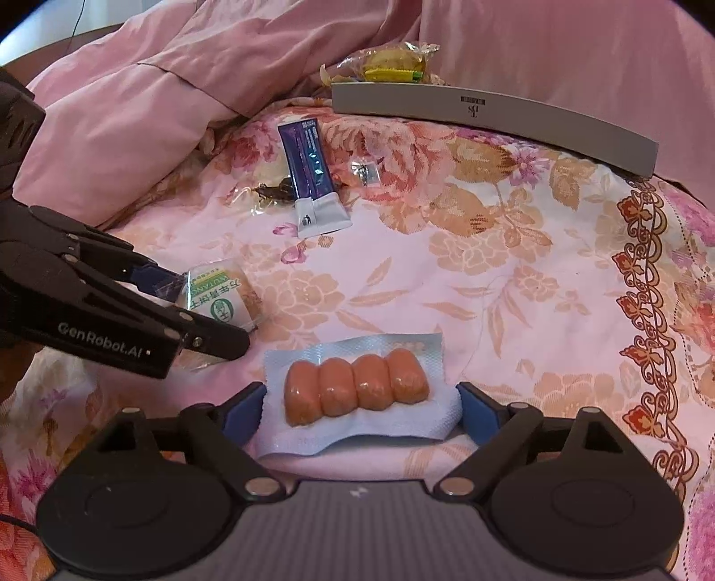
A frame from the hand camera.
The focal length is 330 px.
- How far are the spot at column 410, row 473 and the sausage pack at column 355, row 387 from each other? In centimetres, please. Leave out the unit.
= 3.9
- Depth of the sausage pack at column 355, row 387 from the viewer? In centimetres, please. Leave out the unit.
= 12.2
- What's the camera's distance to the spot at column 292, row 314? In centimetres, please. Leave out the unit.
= 18.9
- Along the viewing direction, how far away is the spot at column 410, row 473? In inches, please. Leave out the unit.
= 4.4
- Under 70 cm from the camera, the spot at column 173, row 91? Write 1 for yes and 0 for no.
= 1
